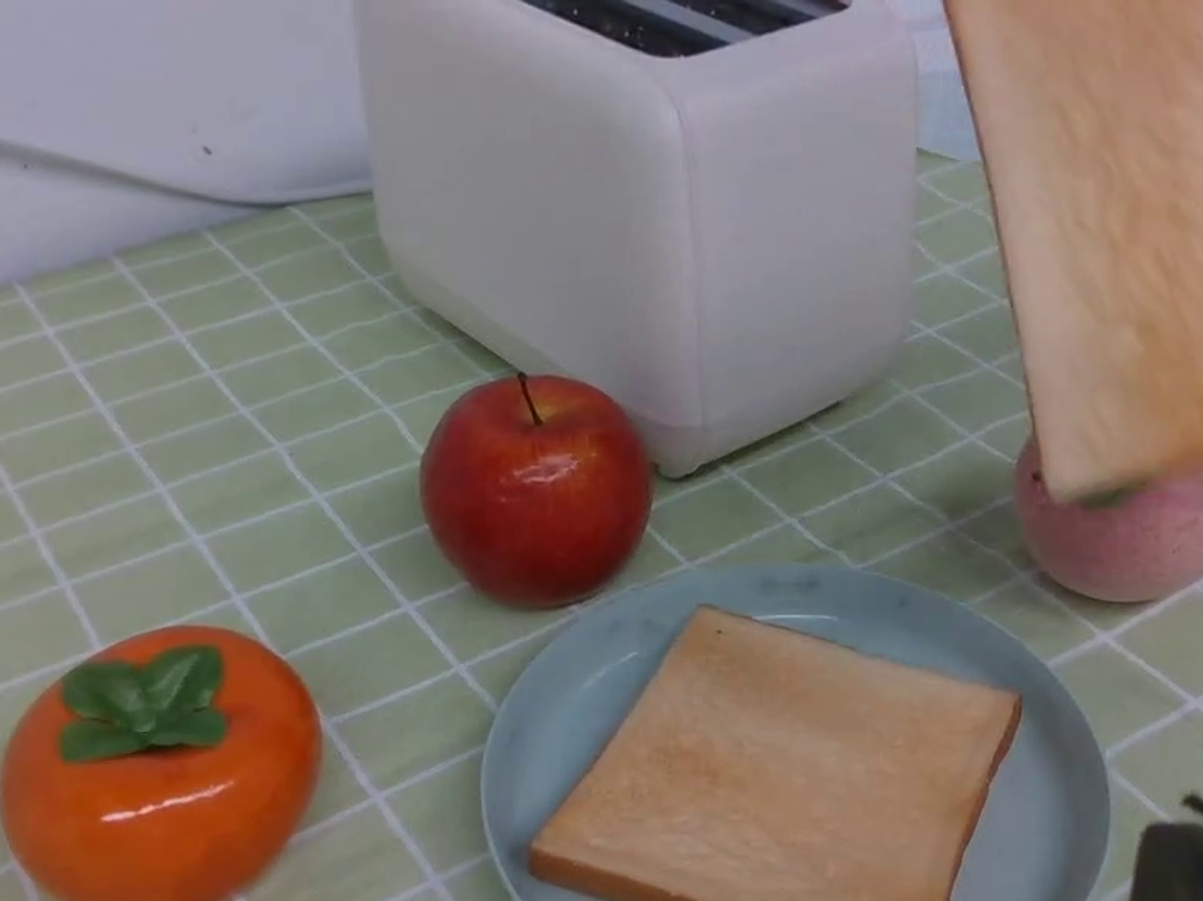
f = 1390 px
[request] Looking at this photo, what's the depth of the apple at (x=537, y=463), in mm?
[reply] 448 millimetres from the camera.
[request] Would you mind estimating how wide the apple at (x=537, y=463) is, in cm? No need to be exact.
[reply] Somewhere near 8 centimetres.
